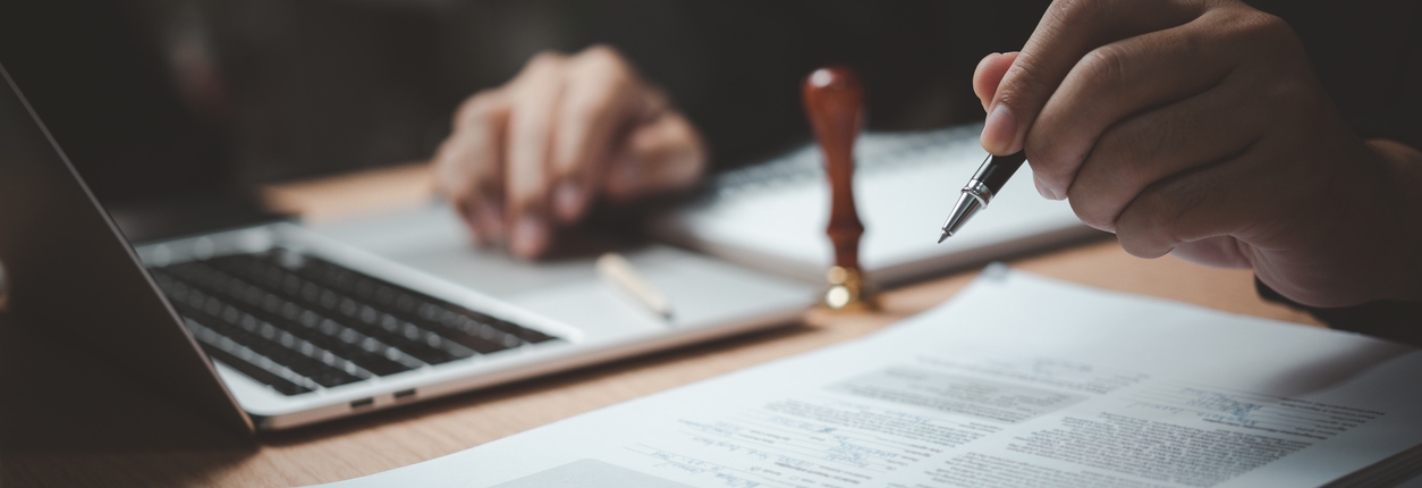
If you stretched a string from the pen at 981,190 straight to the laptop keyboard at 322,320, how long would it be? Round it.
Close to 27 cm.

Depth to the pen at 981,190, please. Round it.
Around 35 cm.

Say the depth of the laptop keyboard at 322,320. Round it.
The depth is 49 cm.

